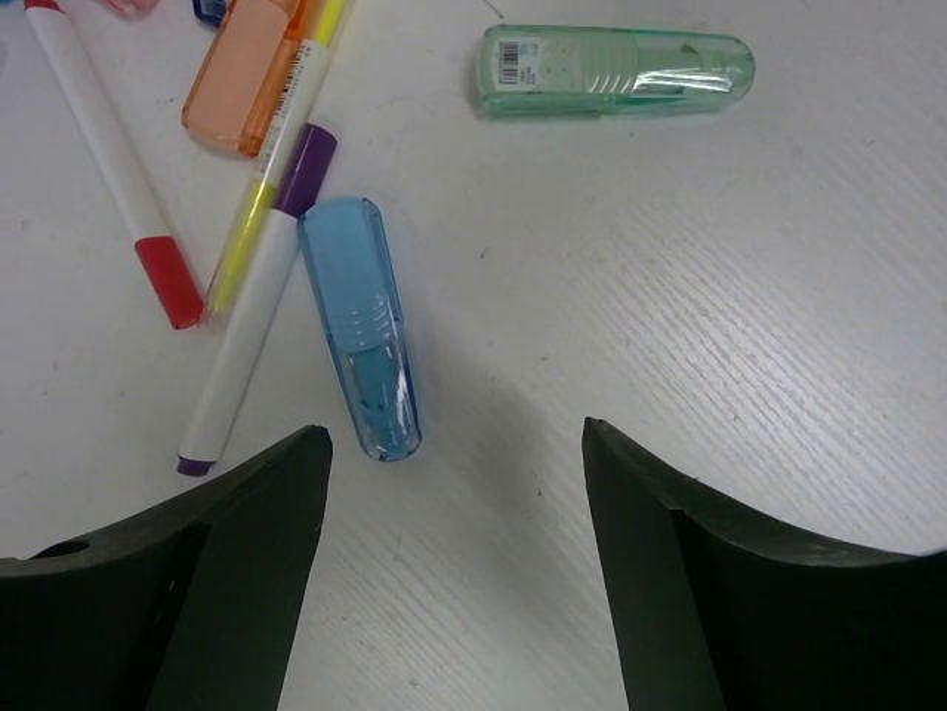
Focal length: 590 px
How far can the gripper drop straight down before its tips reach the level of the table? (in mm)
44

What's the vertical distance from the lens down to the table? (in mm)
192

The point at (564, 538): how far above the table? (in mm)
0

